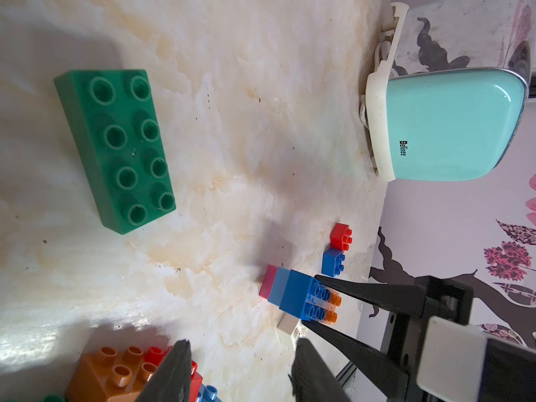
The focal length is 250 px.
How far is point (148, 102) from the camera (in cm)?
11.1
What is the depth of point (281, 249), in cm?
26.9
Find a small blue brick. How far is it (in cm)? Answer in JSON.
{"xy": [332, 259], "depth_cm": 36.8}
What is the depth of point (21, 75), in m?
0.09
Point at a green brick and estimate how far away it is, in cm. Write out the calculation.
Position in the image: (107, 99)
Opposite edges: (80, 158), (159, 131)
Size in pixels = √((159 - 80)² + (158 - 131)²) = 83 px
True size ≈ 3.5 cm
Depth = focal length · true size / size in pixels = 250 · 3.5 / 83 = 10.5 cm
